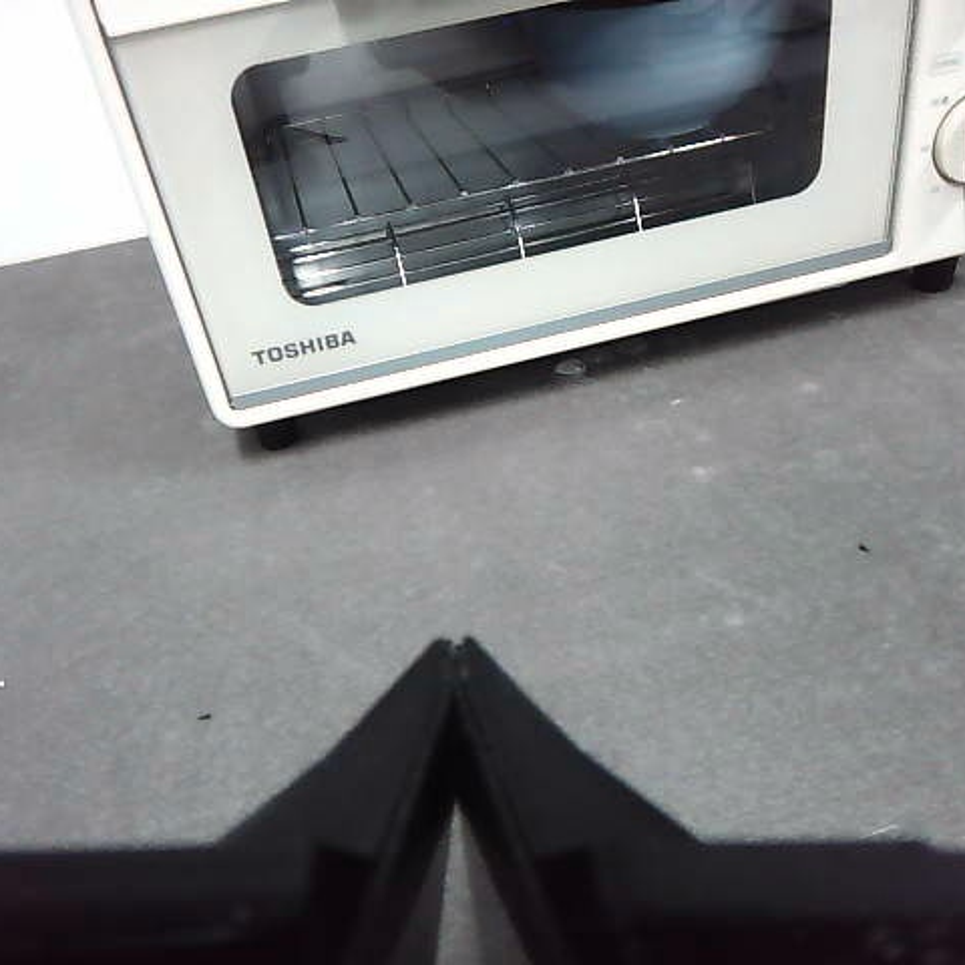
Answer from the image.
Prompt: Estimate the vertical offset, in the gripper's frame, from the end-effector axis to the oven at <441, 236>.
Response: 3.7 cm up

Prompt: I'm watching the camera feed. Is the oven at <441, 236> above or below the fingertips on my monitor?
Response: Above

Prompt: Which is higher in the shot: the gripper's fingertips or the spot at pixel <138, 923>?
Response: The gripper's fingertips

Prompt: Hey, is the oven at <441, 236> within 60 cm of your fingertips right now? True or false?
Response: True

